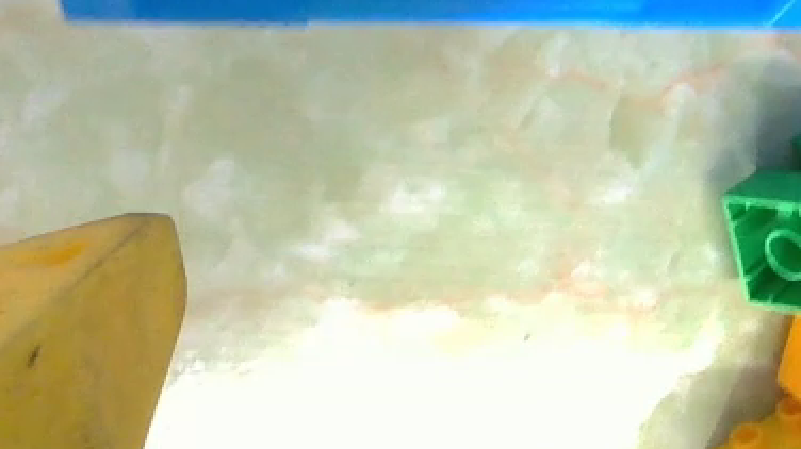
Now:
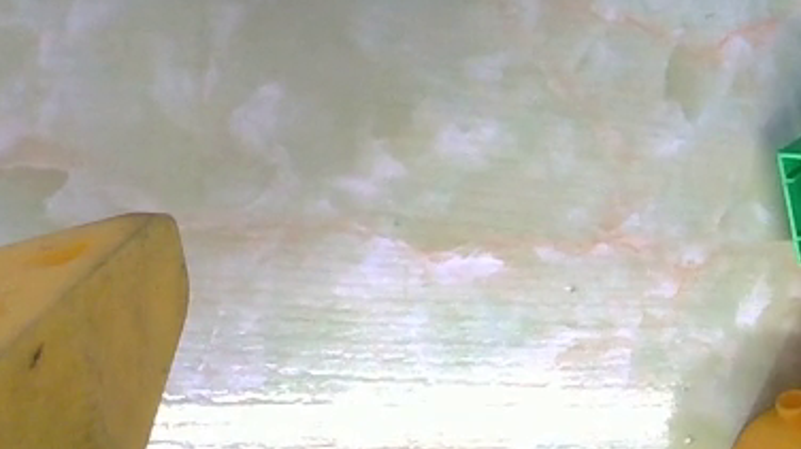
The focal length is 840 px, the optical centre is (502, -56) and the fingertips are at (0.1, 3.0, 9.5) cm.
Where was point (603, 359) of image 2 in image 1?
[560, 401]
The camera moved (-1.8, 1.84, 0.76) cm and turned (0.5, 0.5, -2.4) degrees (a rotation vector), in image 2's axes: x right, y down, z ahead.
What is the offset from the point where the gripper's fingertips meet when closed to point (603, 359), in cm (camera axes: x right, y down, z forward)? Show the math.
In image 1: (560, 401)
Lens distortion: small
Corrected for the turn = (560, 401) rotated by (-0.5, -0.5, 2.4) degrees = (533, 412)
Parallax in x = 533 - 603 = -70 px
Pixels from centre = 533 - 502 = 31 px
Depth = (focal length × move right - pixels from centre × move ahead) / parallax = (840 × (-1.8) - 31 × 0.76) / (-70) = (-1512 - 23.56) / (-70) = -1535.56 / (-70) = 21.9 cm
Right of the camera = (x - centre x) × depth / focal length = (603 - 502) × 21.9 / 840 = 2.6 cm
Down from the camera = (y - centre y) × depth / focal length = (359 - (-56)) × 21.9 / 840 = 10.8 cm
Offset = (right, down, depth) - fingertips = (2.6, 10.8, 21.9) - (0.1, 3.0, 9.5) = (2.5, 7.8, 12.4) cm
Between the fingers? no
